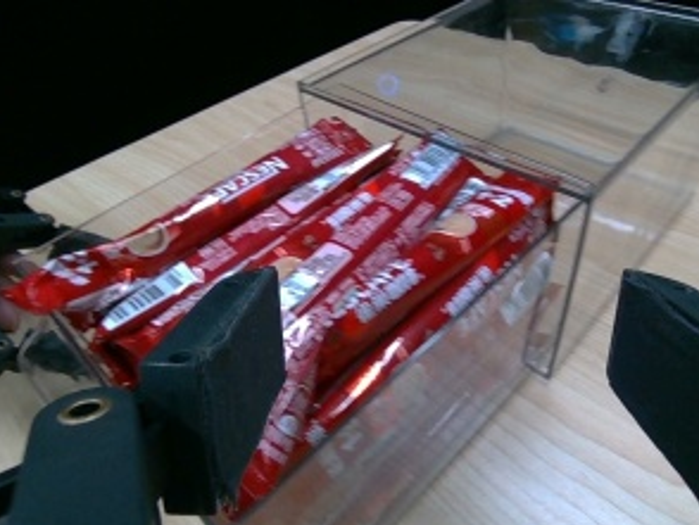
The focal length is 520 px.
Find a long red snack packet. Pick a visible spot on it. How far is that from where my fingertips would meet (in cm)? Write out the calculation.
Where the fingertips would meet: at (444, 314), depth ≈ 11.2 cm
Long red snack packet: at (136, 255), depth ≈ 18.3 cm
Ahead = object depth − fingertip depth = 18.3 − 11.2 = 7.1 cm
Right of the fingertips ≈ -10.3 cm
Down from the fingertips ≈ -1.7 cm
Straight-line distance = √(ahead² + right² + down²) = √(7.1² + (-10.3)² + (-1.7)²) = 12.6 cm
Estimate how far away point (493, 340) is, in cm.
19.1
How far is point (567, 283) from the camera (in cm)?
20.7
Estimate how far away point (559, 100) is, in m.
0.37
